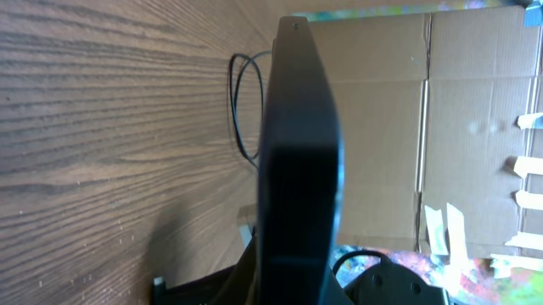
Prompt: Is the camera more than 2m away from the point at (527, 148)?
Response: no

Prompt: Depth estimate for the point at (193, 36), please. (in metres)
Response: roughly 0.31m

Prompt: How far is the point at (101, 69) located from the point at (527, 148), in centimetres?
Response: roughly 114cm

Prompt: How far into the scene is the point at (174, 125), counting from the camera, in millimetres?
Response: roughly 277mm

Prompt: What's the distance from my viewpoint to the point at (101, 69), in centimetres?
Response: roughly 19cm

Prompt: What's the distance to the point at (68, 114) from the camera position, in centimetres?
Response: roughly 17cm

